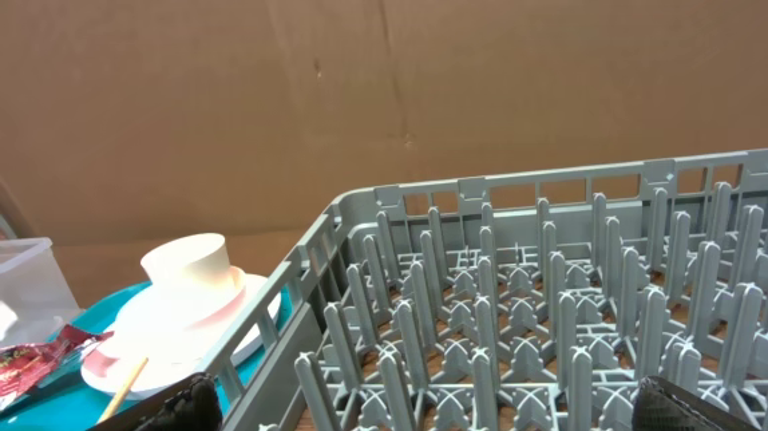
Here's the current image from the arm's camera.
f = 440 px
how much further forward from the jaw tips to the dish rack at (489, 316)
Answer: Around 20.7 centimetres
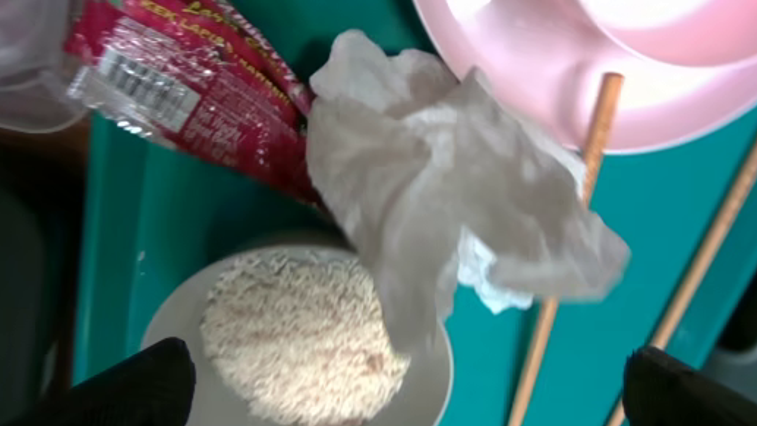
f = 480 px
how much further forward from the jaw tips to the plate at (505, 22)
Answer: Around 12.2 centimetres
